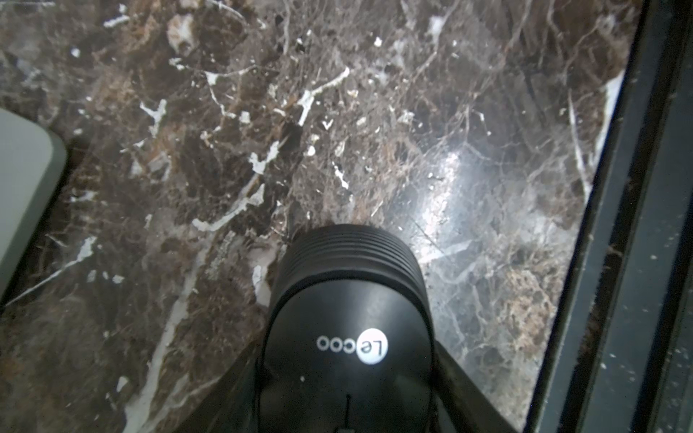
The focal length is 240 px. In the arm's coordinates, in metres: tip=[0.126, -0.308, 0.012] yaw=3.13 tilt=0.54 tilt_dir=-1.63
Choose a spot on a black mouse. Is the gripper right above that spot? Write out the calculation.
Black mouse: pixel (347, 292)
Spot straight below the gripper: (344, 353)
Error right in the image ≈ 0.000 m
Error up in the image ≈ 0.028 m
Image right, in the arm's axes = (cos(yaw), sin(yaw)) = (cos(3.13), sin(3.13)) = (-1.000, 0.012)
Image up, in the arm's axes = (-sin(yaw), cos(yaw)) = (-0.012, -1.000)
Move = error right · image right + error up · image up = 0.000 · (-1.000, 0.012) + 0.028 · (-0.012, -1.000) = (0.000, -0.028) m
New position = tip + move = (0.126, -0.308) + (0.000, -0.028) = (0.126, -0.336) m
Length of the move = √(0.000² + (-0.028)²) = 0.028 m
Lined up (within 0.02 m)? 0.028 ≥ 0.02, so no
